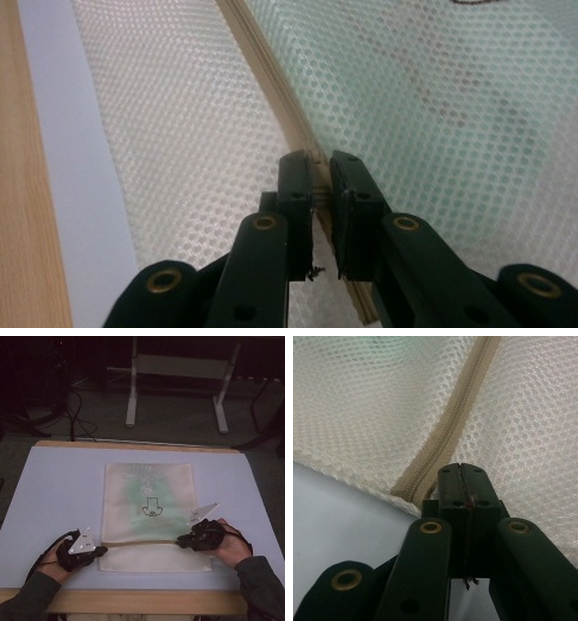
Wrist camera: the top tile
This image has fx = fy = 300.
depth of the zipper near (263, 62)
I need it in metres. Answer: 0.136 m
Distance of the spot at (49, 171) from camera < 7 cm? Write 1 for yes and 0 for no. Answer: 0
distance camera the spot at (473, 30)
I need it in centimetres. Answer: 13.8 cm
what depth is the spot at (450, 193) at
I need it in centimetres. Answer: 12.1 cm
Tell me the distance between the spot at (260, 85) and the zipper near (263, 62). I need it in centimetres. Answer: 1.4 cm
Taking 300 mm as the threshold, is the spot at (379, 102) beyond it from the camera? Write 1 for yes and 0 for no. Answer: 0
